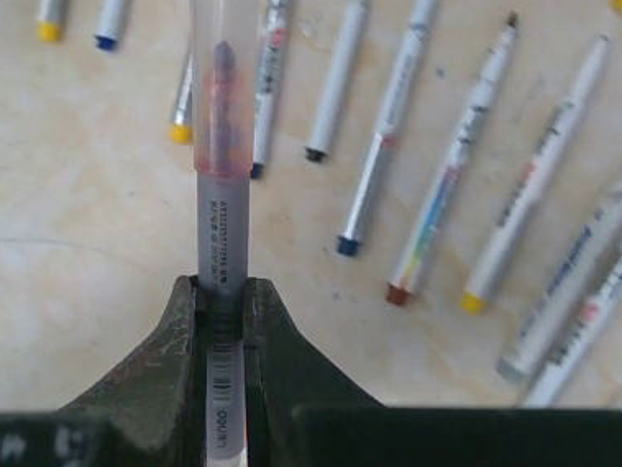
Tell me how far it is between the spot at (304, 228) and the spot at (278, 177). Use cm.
Roughly 2.6 cm.
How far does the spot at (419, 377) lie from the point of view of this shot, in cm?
I'd say 29.0 cm.
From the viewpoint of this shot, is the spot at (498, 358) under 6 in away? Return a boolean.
false
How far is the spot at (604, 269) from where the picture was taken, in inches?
11.0 in.
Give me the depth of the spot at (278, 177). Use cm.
Around 29.0 cm.
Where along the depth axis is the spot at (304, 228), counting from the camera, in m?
It's 0.290 m away.
